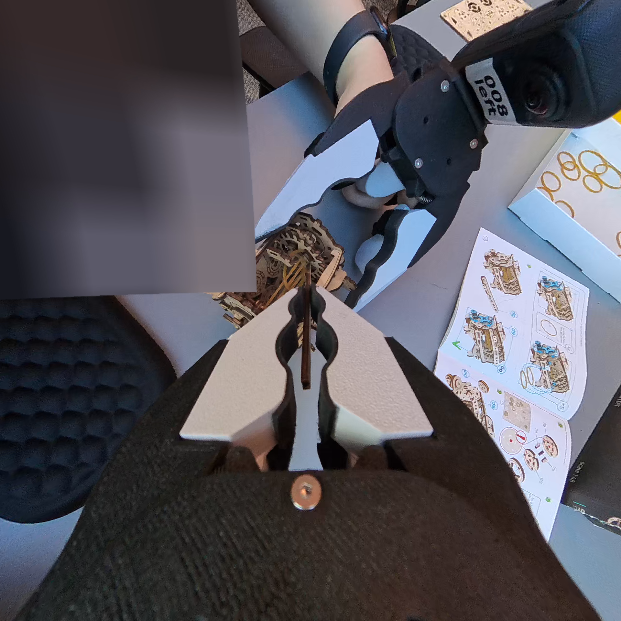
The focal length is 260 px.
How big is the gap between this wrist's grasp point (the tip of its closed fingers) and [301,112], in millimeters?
246

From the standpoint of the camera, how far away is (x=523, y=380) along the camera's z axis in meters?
0.246

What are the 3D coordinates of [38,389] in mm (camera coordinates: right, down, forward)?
(-178, 52, 171)

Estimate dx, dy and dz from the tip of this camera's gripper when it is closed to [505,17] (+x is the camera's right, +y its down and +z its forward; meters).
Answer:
(0.296, -0.429, 0.240)

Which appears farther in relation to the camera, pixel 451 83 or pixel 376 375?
pixel 451 83

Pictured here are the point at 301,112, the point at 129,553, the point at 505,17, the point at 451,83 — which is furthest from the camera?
the point at 505,17

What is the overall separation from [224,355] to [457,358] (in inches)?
9.05

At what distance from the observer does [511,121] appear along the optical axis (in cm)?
14.4

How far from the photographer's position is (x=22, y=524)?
0.547 feet

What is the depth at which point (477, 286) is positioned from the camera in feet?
0.875

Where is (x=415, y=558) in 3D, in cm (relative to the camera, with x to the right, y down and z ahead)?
(1.7, 4.0, 4.2)

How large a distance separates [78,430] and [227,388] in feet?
0.548

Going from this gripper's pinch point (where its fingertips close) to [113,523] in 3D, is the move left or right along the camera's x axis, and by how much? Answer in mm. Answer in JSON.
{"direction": "left", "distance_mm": 36}

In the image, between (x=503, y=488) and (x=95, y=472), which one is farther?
(x=95, y=472)

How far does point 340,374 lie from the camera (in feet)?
0.265

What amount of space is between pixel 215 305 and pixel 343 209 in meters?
0.158

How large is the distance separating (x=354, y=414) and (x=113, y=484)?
0.055 m

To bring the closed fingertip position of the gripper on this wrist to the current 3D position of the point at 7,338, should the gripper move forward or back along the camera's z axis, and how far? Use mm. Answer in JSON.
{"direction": "forward", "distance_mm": 22}

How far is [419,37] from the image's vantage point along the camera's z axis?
323 millimetres

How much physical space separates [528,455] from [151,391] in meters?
0.314

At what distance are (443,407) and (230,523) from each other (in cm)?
5.7

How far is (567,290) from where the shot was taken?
286 millimetres

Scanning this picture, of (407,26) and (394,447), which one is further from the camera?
(407,26)

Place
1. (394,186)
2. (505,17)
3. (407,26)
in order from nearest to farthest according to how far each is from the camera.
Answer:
(394,186)
(407,26)
(505,17)

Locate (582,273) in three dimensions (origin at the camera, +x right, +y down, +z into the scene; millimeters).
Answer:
(311, -43, 298)

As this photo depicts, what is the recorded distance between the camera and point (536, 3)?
0.427 metres

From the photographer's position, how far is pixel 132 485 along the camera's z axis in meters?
0.055
